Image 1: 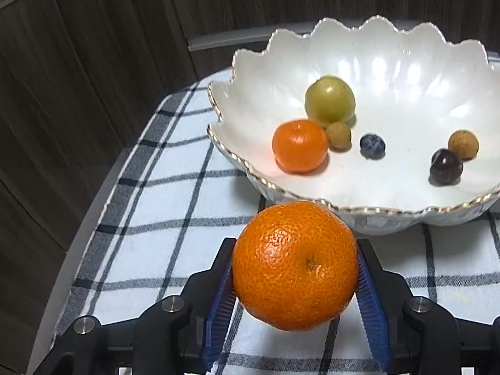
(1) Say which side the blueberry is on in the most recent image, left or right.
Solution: right
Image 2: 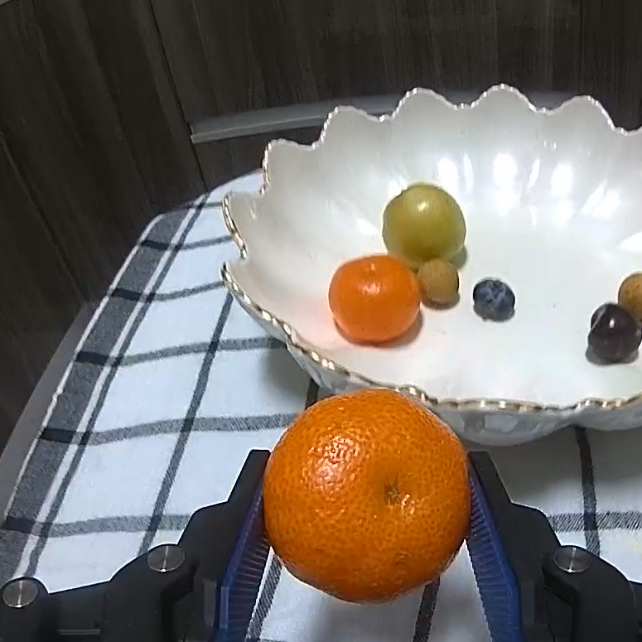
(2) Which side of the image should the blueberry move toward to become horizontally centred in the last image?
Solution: left
